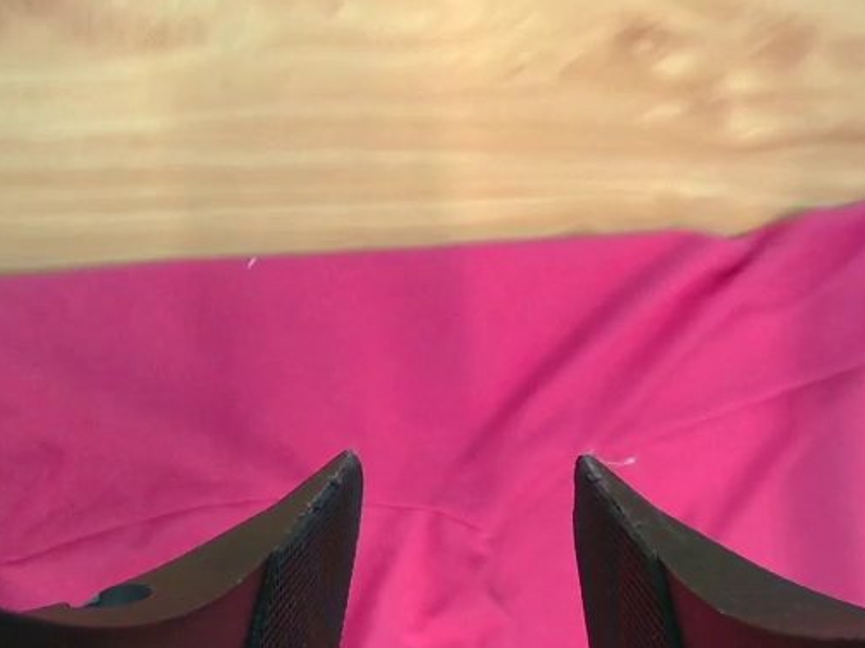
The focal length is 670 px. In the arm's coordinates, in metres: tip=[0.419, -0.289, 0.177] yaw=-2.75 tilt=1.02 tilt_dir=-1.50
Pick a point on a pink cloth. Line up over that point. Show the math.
Pink cloth: at (109, 415)
Where the gripper would land: (309, 458)
Offset right in the image ≈ -0.074 m
Offset up in the image ≈ 0.017 m
Image right, in the arm's axes = (cos(yaw), sin(yaw)) = (cos(-2.75), sin(-2.75)) = (-0.924, -0.382)
Image up, in the arm's axes = (-sin(yaw), cos(yaw)) = (0.382, -0.924)
Move = offset right × image right + offset up × image up = -0.074 × (-0.924, -0.382) + 0.017 × (0.382, -0.924) = (0.075, 0.013) m
Target = tip + move = (0.419, -0.289) + (0.075, 0.013) = (0.494, -0.276) m
Length of the move = √(0.075² + 0.013²) = 0.076 m
Lined up already (within 0.02 m)? 0.076 ≥ 0.02, so no
